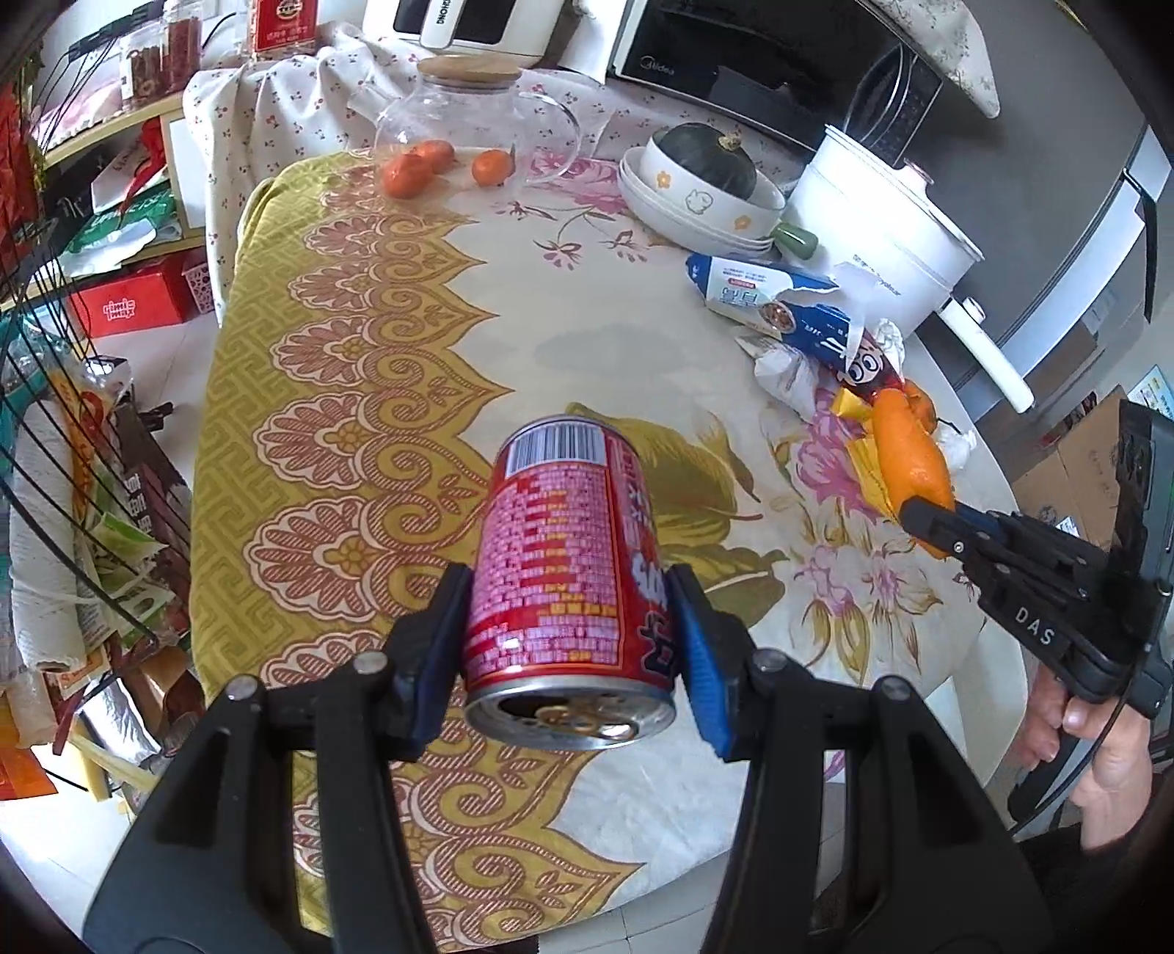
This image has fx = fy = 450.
> The red drink can seen at (569, 643) — how wide is it in reality? Report lengths in m. Answer in a sentence.
The span of the red drink can seen at (569, 643) from edge to edge is 0.045 m.
> Please estimate how far the red drink can seen at (569, 643) lies from the white pot seen at (870, 213). Report lengths in m. Answer in a sentence.
The segment joining the red drink can seen at (569, 643) and the white pot seen at (870, 213) has a length of 0.460 m.
> How far away does the white pot seen at (870, 213) sit from the point where this was shot? Report lengths in m. Answer in a sentence.
The distance from the camera to the white pot seen at (870, 213) is 0.311 m.
> What distance separates the red drink can seen at (569, 643) from the camera? Report lengths in m. Answer in a sentence.
In this image, the depth of the red drink can seen at (569, 643) is roughly 0.083 m.
